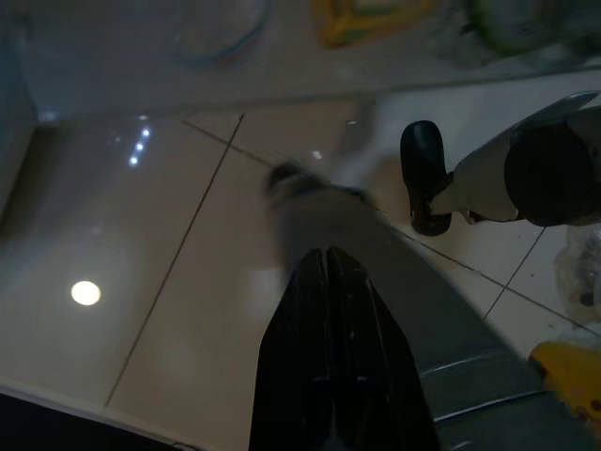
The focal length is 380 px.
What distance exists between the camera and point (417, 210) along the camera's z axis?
0.649 metres

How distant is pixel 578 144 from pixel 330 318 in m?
0.279

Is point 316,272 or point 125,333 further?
point 125,333

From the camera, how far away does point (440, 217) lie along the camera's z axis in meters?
0.633

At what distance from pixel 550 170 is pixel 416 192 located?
1.146 ft

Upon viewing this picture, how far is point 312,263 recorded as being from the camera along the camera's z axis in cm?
9.7

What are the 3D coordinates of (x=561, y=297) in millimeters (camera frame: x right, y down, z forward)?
(518, 141, 737)

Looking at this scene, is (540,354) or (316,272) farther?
(540,354)

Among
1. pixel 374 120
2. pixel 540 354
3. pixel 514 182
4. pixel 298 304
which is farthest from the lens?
pixel 540 354

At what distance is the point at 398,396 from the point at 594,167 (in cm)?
28.2

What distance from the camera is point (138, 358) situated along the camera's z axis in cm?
67.8

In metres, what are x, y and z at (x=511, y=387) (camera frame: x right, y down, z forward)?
(0.065, 0.050, 0.115)

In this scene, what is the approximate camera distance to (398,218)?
2.172 feet

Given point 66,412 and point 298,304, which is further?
point 66,412

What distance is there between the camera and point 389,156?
0.634m

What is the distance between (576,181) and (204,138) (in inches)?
19.40

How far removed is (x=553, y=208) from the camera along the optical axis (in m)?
0.297

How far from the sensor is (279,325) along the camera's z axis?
7.9 cm

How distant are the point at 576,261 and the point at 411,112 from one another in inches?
16.99

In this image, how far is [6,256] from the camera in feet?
1.989

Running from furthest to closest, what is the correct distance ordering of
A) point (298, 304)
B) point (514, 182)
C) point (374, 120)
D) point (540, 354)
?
point (540, 354), point (374, 120), point (514, 182), point (298, 304)

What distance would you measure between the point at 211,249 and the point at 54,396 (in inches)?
15.51

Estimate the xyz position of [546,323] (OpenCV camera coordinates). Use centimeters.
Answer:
(49.5, 19.6, 74.8)
